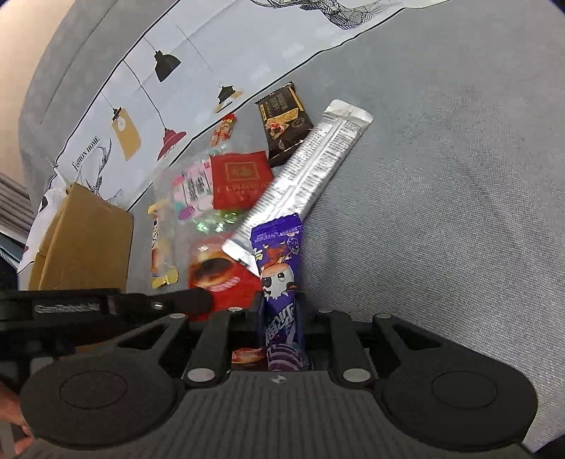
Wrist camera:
closer to viewer the spot at 272,286 vs the spot at 358,251: spot at 272,286
range to the spot at 390,188 (inches): 6
the spot at 361,34 range from camera (inches): 10
larger camera distance the spot at 451,241 or the spot at 318,235: spot at 318,235
distance from camera to the spot at 342,163 (inches): 8
